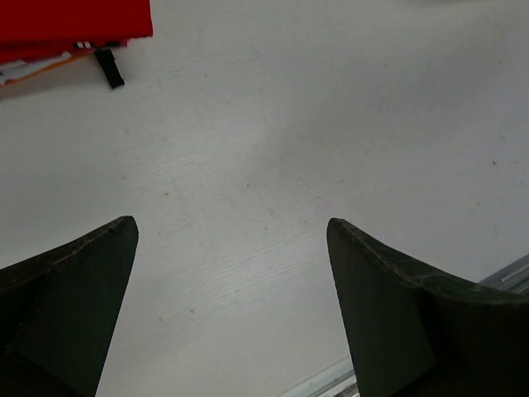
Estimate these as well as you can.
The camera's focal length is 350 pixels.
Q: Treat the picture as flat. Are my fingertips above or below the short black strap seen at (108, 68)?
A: In the picture, the fingertips are below the short black strap seen at (108, 68).
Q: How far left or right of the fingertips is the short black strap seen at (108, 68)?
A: 0.138 m left, more or less.
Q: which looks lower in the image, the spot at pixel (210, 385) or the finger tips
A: In the image, the spot at pixel (210, 385) appears lower than the finger tips.
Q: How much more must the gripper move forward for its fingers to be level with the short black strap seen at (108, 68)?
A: That'd be 0.243 m.
